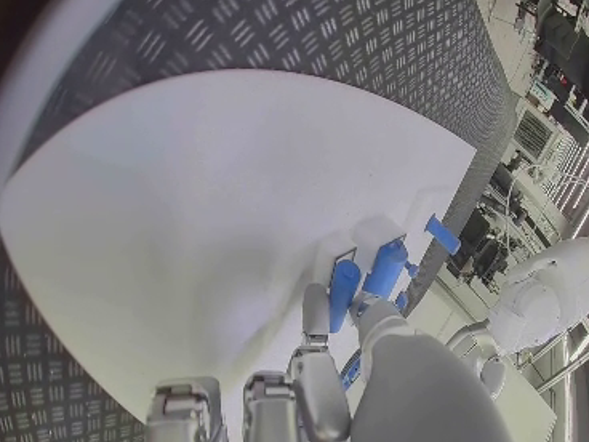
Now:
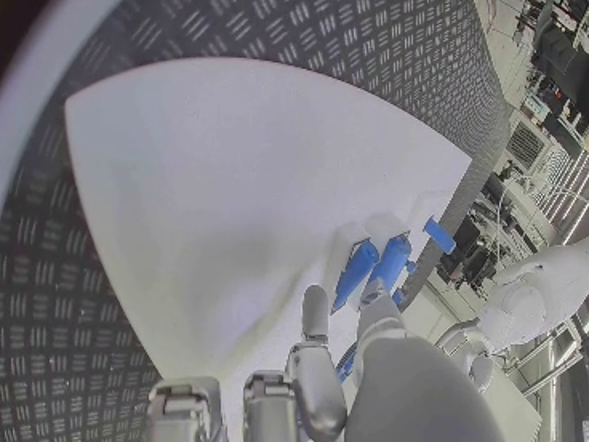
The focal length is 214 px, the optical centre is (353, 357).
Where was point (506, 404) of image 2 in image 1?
[519, 402]
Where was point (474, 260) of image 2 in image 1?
[484, 254]
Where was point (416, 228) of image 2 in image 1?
[416, 229]
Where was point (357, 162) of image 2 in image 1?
[334, 166]
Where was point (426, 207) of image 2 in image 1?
[426, 206]
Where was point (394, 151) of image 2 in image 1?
[381, 148]
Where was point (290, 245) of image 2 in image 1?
[262, 270]
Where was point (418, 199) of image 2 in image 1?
[416, 198]
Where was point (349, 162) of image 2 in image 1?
[324, 168]
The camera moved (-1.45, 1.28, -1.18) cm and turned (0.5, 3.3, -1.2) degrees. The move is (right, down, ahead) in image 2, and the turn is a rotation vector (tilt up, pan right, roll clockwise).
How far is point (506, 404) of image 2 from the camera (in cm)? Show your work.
Match in image 1: (519, 402)
Lens distortion: too large to triangulate
Depth ~ 111.4 cm
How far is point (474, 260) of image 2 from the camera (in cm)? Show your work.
Match in image 1: (484, 254)
Lens distortion: too large to triangulate
Depth ~ 169.1 cm
